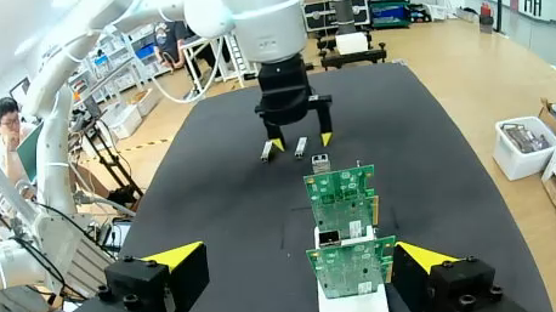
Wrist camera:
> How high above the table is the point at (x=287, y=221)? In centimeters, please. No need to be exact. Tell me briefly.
It's 0 centimeters up.
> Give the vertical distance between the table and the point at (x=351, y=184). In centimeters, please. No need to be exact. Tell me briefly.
Its height is 13 centimeters.
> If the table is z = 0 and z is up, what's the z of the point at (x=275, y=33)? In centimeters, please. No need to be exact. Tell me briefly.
Its height is 24 centimeters.
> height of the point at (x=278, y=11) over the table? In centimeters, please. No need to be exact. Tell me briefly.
It's 27 centimeters up.
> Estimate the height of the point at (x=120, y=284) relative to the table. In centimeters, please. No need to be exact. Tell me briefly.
Its height is 26 centimeters.
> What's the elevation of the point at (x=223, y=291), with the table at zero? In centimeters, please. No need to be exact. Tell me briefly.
It's 0 centimeters up.
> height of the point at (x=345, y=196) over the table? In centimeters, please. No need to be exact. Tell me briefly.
Its height is 11 centimeters.
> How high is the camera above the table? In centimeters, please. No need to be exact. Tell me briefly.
The camera is at 31 centimeters.
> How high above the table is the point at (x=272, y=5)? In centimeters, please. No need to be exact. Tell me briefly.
Its height is 28 centimeters.
